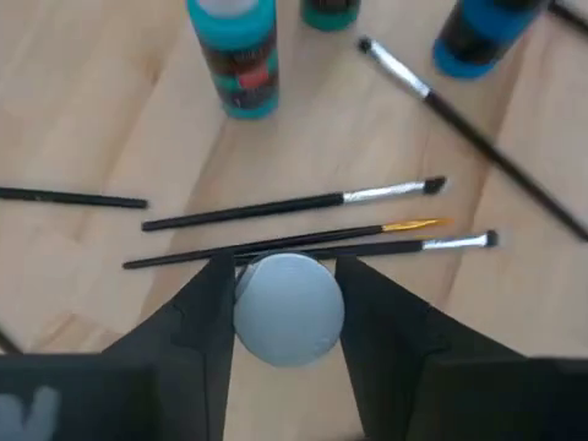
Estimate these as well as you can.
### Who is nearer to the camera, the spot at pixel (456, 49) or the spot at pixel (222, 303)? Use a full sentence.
Of the spot at pixel (456, 49) and the spot at pixel (222, 303), the one in front from the camera's view is the spot at pixel (222, 303).

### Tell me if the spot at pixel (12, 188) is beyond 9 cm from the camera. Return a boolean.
true

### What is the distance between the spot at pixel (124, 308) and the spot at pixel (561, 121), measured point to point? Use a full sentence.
The direct distance between the spot at pixel (124, 308) and the spot at pixel (561, 121) works out to 24.4 cm.

